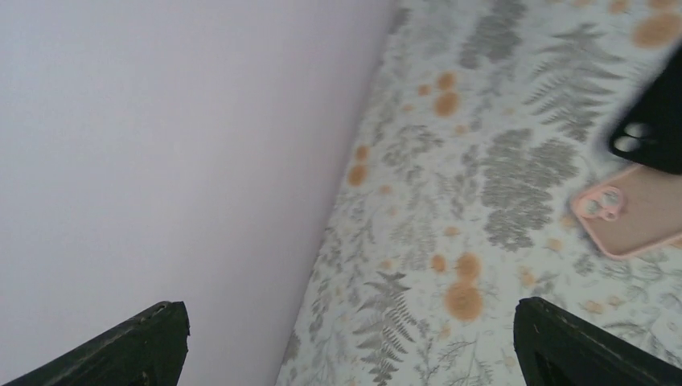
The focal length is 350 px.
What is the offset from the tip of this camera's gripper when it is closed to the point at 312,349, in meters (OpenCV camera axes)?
(-0.049, 0.214, 0.453)

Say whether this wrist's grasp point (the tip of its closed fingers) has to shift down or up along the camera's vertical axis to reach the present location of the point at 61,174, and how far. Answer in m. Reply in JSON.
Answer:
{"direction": "up", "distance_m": 0.051}

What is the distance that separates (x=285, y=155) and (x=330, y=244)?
169mm

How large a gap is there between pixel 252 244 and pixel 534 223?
0.375 metres

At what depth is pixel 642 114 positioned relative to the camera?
1.162 feet

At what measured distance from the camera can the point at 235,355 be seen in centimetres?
52.4

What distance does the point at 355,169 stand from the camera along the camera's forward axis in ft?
1.970

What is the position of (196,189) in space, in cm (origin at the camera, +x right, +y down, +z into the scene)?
(-18.6, -0.3, 44.3)

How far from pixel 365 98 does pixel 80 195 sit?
45.5 cm

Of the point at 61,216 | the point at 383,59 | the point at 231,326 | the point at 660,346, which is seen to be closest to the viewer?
the point at 660,346

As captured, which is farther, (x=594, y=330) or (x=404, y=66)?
(x=404, y=66)

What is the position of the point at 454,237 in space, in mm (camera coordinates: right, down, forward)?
(145, 59, 450)

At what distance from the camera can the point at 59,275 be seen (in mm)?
354

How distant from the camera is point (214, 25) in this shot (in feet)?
1.401

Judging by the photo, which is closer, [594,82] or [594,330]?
[594,330]

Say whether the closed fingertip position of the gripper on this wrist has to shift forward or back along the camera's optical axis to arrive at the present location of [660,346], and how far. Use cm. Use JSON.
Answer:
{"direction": "forward", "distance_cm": 20.5}

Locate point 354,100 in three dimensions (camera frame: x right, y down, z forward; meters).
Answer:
(0.021, -0.162, 0.620)

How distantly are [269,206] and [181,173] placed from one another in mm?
142

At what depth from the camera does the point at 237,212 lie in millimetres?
491

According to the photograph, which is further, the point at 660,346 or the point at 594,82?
the point at 594,82

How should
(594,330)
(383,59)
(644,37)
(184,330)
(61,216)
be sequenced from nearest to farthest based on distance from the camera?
(594,330) → (184,330) → (61,216) → (644,37) → (383,59)

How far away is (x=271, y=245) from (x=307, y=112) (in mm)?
217

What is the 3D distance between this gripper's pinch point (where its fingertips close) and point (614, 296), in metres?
0.355

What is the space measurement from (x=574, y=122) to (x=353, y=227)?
0.331 metres

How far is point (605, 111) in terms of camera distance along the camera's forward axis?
14.94 inches

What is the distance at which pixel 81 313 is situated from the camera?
1.229ft

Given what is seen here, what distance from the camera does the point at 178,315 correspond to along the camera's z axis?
0.092m
